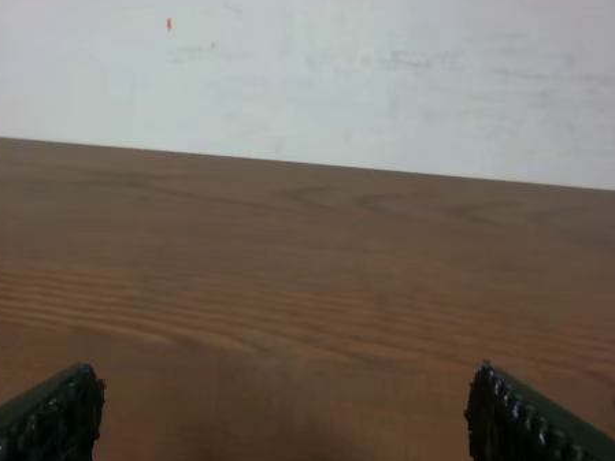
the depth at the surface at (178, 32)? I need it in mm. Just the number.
542
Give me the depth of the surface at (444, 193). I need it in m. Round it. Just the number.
0.57
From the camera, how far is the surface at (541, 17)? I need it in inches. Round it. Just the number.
20
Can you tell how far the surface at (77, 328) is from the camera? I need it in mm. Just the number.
322
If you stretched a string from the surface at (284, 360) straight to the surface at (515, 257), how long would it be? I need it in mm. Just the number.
272
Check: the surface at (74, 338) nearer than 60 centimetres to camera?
Yes.
